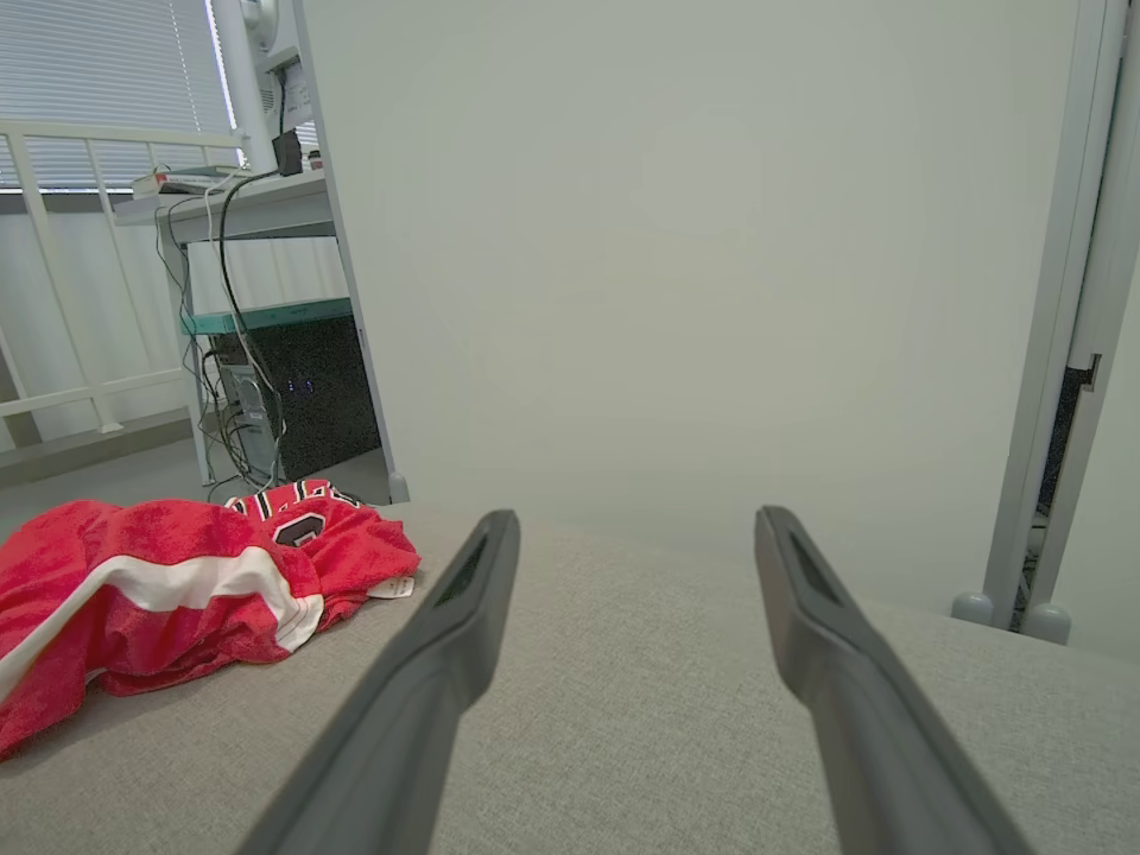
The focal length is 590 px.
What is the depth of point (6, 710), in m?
0.293
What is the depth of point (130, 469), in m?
1.710
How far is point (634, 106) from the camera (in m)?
0.651
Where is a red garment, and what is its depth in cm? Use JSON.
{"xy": [151, 591], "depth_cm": 32.3}
